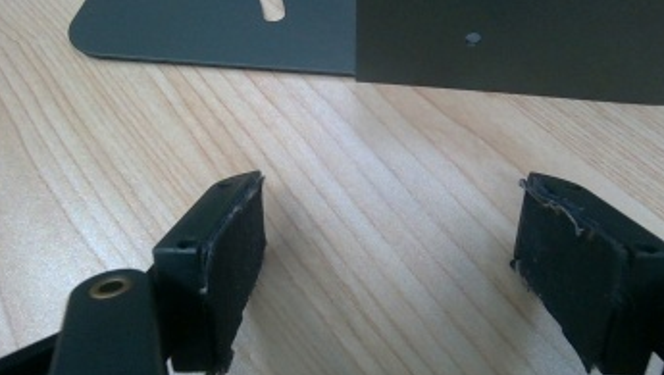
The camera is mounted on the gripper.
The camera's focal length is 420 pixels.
lens-to-tray wall at (561, 41) distance (centimetres)	11
3D dist the spot at (441, 14) to the tray wall at (561, 41) (centimetres)	3
depth reading for the spot at (514, 310) (centimetres)	10
